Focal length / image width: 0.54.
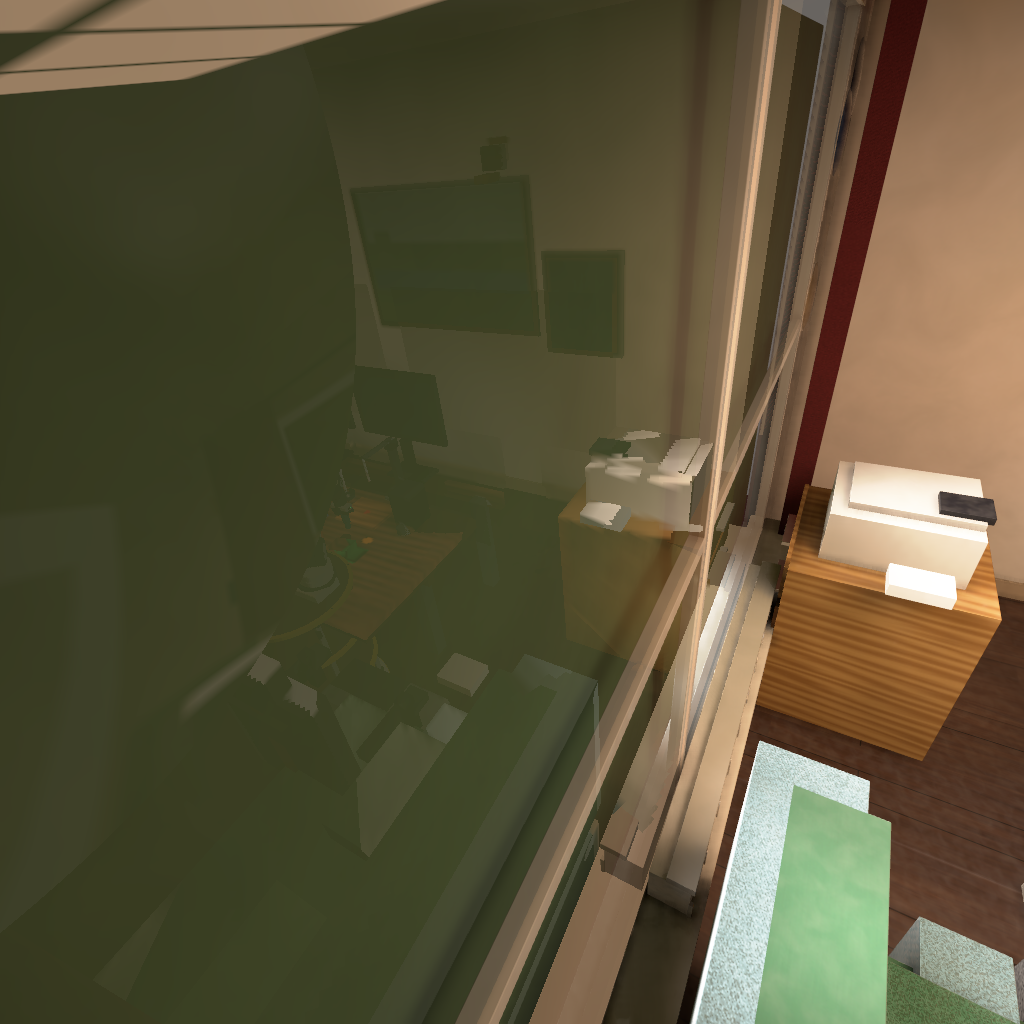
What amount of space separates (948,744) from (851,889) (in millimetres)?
2001

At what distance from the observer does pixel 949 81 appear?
2.192m

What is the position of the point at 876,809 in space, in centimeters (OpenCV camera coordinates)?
(150.4, 122.7, 230.1)

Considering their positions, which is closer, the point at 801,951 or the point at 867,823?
the point at 801,951

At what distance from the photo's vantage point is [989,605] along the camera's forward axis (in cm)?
195.8

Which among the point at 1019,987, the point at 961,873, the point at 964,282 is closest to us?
the point at 1019,987

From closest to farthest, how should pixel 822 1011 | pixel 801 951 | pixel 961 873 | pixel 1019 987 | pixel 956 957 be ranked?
pixel 822 1011
pixel 801 951
pixel 956 957
pixel 1019 987
pixel 961 873

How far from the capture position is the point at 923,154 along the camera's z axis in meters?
2.340

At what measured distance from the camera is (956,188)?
2.347 metres

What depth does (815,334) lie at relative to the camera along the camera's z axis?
2902 millimetres

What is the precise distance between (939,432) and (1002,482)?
0.403 meters

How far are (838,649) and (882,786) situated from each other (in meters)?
0.652

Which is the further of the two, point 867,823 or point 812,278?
point 812,278

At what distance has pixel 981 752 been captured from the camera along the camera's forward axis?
2446mm

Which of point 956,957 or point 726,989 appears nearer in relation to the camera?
point 726,989

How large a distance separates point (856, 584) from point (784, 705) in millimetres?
808

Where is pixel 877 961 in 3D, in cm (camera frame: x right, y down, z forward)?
(61.7, 75.8, 94.1)

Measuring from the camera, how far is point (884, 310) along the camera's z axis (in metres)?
2.700

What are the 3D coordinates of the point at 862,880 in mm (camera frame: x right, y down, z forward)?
(652, 686, 1038)

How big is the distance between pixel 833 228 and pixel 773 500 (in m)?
1.491

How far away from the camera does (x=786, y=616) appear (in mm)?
2328

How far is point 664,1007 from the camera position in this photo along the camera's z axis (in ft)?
4.782

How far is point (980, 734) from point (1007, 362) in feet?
5.590
